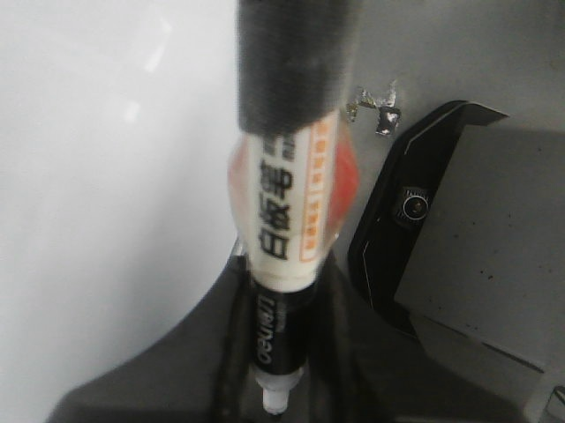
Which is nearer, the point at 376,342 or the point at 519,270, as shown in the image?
the point at 376,342

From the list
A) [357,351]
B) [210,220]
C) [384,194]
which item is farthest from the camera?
[384,194]

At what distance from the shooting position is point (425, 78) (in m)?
1.083

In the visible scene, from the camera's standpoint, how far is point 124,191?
27.7 cm

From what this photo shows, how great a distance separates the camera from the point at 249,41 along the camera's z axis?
7.1 centimetres

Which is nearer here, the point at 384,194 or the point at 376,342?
the point at 376,342

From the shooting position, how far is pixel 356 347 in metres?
0.078

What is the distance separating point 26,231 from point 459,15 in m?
1.128

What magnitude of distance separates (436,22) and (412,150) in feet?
1.209

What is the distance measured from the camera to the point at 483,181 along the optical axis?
29.04 inches

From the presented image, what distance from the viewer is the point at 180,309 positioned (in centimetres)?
35.4

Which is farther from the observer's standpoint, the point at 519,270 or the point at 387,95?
the point at 387,95

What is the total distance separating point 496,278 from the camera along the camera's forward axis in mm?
623

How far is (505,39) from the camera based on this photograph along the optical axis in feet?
3.559

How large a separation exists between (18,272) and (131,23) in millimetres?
152

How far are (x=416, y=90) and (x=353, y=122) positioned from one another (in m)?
0.175

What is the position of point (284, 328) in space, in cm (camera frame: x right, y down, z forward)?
(0.0, 3.2, 10.0)

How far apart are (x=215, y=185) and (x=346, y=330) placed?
0.267m

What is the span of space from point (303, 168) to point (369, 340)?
0.112ft

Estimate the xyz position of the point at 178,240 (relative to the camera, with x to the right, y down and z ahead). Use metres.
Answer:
(-0.079, 0.037, 0.328)

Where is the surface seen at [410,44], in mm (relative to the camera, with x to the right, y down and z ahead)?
(316, -368, 1085)

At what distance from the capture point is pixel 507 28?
108.6 centimetres

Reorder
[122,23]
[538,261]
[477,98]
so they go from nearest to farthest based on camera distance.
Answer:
[122,23] → [538,261] → [477,98]
